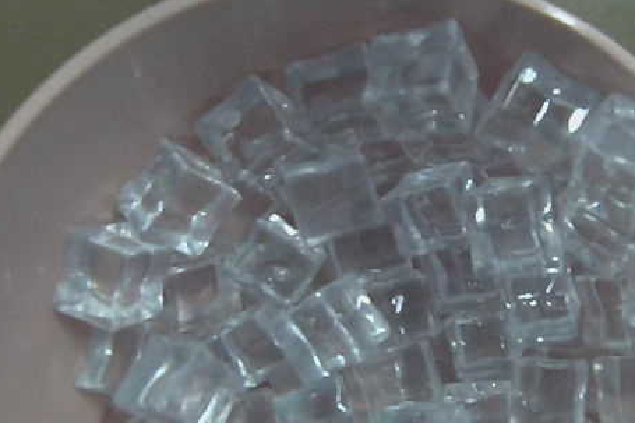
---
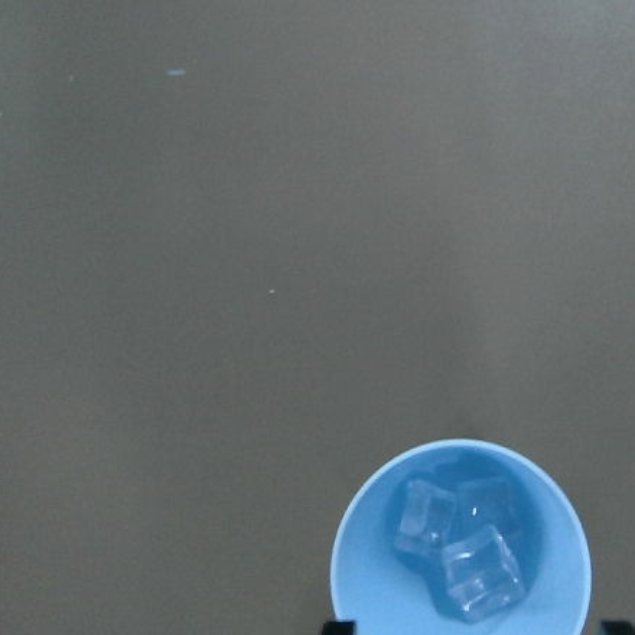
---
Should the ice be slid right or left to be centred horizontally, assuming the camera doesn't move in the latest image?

left

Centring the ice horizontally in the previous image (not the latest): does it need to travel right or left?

right

